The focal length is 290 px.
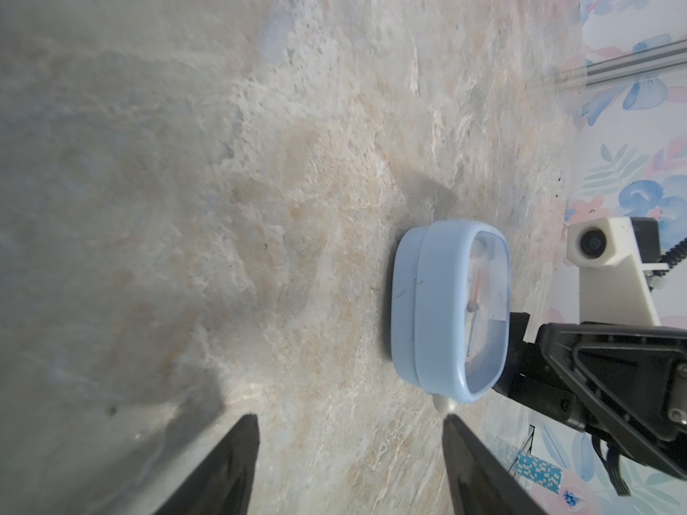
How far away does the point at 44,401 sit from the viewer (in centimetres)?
7.0

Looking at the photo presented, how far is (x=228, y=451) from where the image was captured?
7.6 cm

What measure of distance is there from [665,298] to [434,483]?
1.954 ft

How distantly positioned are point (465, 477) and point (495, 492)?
15 mm

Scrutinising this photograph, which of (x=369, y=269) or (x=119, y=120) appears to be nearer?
(x=119, y=120)

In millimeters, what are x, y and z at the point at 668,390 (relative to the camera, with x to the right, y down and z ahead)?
(159, 61, 134)

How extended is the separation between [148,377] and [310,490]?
0.10 m

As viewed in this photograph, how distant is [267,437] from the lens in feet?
0.38

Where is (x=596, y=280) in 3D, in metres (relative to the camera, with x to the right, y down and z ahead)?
(0.180, 0.015, 0.198)

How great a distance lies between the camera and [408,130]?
16.2 cm

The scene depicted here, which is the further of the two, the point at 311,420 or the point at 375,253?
the point at 375,253

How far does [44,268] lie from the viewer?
0.07 metres

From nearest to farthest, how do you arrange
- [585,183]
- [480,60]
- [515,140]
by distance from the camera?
[480,60], [515,140], [585,183]

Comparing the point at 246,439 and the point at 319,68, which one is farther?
the point at 319,68

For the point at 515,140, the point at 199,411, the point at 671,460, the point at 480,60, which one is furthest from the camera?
the point at 515,140

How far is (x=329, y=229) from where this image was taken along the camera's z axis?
0.13m

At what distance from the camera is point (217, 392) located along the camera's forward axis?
99 millimetres

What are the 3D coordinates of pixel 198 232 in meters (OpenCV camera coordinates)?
(-0.044, -0.007, 0.090)

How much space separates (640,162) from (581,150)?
105 millimetres

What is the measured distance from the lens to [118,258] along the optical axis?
0.252 ft

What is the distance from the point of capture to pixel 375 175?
5.74 inches

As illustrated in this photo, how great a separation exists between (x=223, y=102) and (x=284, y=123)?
2.2cm

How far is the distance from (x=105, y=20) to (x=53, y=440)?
9.6 cm
